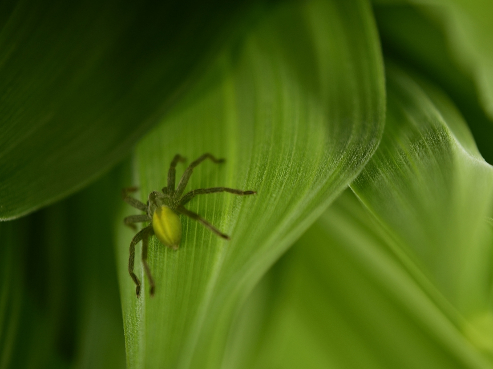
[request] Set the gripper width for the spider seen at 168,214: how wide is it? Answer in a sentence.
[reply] The spider seen at 168,214 has a width of 2.1cm.
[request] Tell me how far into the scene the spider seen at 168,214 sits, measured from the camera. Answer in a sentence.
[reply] In camera coordinates, the spider seen at 168,214 has a depth of 9.2cm.
